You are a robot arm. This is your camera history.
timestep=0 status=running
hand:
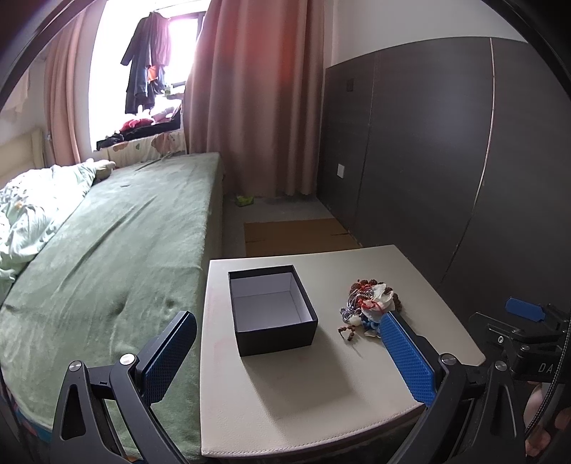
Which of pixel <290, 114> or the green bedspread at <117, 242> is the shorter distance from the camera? The green bedspread at <117, 242>
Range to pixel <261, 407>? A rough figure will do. Approximately 209mm
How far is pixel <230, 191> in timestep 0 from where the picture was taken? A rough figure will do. Approximately 1740mm
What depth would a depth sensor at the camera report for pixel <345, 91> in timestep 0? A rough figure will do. Approximately 1165mm
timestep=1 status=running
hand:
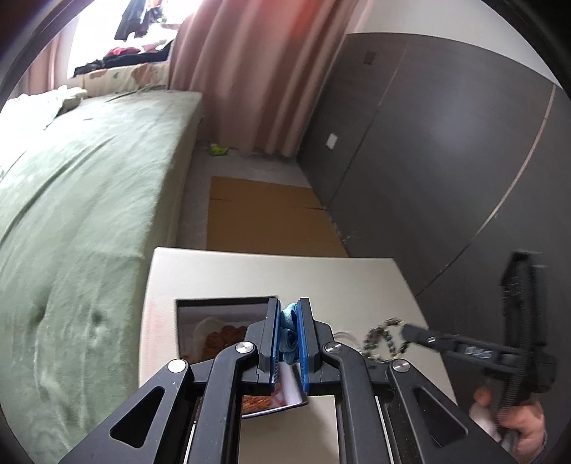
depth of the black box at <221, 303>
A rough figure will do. Approximately 206mm
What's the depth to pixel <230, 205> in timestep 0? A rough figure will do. Approximately 1745mm
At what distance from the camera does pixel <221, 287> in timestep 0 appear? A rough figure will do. Approximately 378mm
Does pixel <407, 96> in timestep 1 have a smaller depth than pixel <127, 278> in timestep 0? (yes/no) No
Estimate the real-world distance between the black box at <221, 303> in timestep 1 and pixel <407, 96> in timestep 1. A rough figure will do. Approximately 1038mm
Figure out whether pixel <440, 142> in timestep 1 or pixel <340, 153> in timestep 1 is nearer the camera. Pixel <440, 142> in timestep 1
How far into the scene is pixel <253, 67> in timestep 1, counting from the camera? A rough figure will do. Approximately 1026mm
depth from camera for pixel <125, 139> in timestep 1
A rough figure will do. Approximately 471mm
